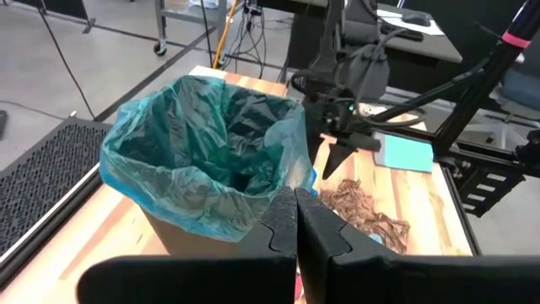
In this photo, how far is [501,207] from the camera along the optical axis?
1.73 metres

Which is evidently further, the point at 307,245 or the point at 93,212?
the point at 93,212

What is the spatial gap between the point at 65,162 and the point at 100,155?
0.68 m

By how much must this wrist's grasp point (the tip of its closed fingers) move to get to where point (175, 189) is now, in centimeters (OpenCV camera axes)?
(-10.5, 1.5, 16.0)

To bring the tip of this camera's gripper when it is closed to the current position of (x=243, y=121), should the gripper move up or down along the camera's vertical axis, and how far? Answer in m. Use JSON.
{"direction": "up", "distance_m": 0.069}

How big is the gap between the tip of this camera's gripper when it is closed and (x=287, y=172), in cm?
18.3

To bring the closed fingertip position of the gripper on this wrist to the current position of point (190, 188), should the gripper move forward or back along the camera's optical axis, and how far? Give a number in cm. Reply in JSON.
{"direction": "forward", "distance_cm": 15.4}

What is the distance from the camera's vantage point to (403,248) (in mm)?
509

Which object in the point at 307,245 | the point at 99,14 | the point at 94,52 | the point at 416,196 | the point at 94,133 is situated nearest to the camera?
the point at 307,245

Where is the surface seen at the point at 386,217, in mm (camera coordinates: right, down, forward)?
(237, 129, 562)

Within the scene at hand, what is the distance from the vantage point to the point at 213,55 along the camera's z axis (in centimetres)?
286.7

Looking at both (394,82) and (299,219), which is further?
(394,82)

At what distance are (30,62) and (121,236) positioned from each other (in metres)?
2.75

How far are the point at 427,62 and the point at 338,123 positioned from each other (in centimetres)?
68.4

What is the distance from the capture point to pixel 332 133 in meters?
0.50

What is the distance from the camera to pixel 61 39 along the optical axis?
2.70 metres

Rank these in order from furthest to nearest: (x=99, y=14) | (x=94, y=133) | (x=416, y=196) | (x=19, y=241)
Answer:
(x=99, y=14)
(x=94, y=133)
(x=416, y=196)
(x=19, y=241)

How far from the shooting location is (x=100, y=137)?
2.966 ft

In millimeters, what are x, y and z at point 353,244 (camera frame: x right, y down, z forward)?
(19, 21, 63)

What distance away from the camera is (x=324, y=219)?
0.08 m

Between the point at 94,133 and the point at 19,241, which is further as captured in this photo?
the point at 94,133

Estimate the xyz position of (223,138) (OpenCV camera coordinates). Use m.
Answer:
(-0.072, -0.024, 0.405)

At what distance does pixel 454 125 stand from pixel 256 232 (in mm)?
774

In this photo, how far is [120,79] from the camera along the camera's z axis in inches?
90.57

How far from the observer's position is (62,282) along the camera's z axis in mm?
391

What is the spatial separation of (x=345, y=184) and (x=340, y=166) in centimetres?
5.7

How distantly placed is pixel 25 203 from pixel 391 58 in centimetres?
117.8
